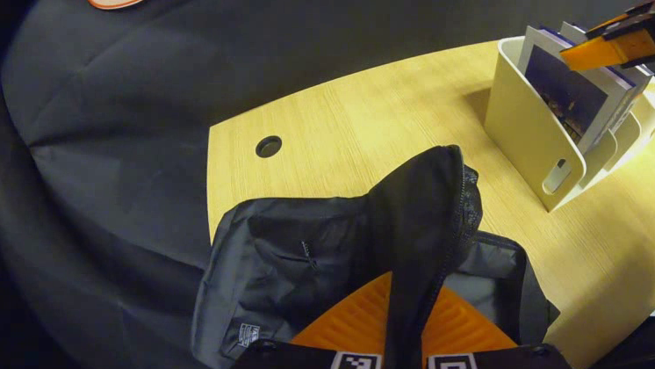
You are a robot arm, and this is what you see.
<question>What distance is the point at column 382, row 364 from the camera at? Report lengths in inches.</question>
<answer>2.8</answer>
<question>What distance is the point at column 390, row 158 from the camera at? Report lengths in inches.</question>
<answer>19.0</answer>
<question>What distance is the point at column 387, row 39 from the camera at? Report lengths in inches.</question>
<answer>21.1</answer>
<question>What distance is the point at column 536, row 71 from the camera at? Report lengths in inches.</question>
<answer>11.1</answer>
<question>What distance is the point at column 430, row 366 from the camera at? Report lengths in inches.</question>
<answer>2.5</answer>
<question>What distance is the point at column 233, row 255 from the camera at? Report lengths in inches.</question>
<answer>13.5</answer>
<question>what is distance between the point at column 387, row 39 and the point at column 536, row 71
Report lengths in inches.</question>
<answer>13.9</answer>
